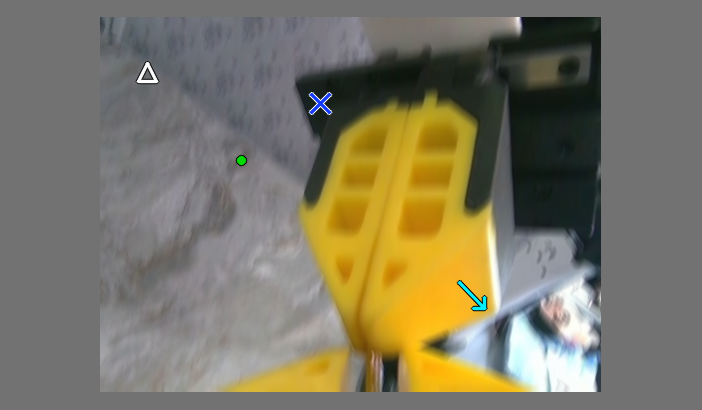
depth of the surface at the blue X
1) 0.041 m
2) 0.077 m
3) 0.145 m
3) 0.145 m
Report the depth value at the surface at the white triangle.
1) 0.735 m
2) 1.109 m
1) 0.735 m
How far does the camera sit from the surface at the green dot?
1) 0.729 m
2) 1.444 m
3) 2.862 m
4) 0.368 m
1) 0.729 m
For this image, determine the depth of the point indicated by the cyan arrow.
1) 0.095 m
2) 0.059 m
1) 0.095 m
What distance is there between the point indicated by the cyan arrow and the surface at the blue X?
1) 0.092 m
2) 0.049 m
1) 0.092 m
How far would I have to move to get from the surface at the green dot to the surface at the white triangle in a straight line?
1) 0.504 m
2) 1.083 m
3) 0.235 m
3) 0.235 m
